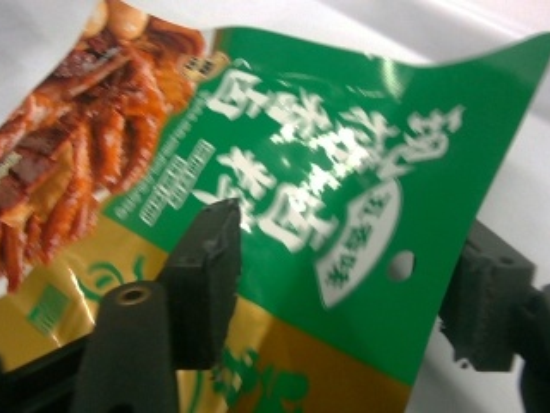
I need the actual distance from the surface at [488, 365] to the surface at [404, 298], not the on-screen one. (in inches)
1.0
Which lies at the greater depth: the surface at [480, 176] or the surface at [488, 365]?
surface at [480, 176]
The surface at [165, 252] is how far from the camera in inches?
5.2
